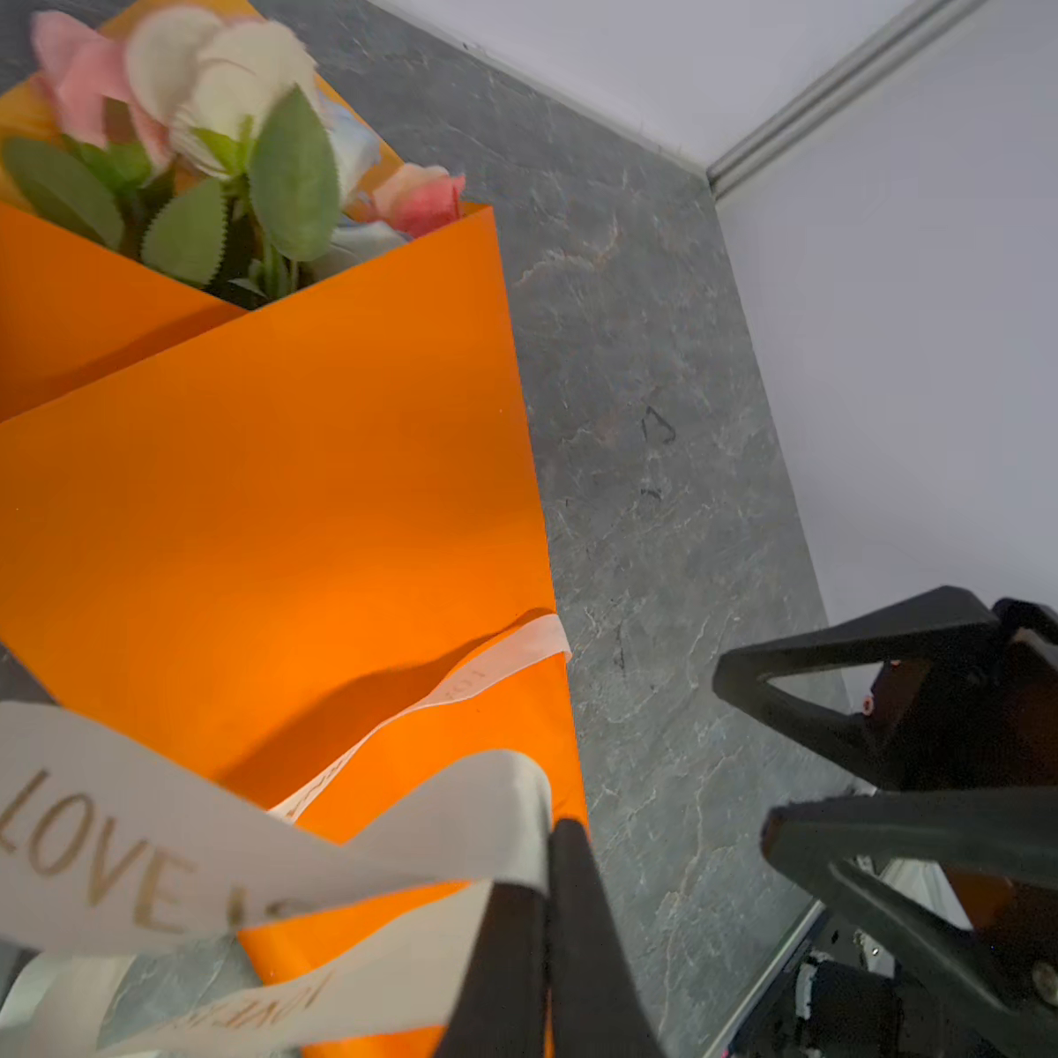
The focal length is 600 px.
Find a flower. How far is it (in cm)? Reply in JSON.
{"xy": [79, 60], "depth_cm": 24.0}
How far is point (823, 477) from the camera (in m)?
0.697
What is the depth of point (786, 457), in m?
0.722
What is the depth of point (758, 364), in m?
0.687
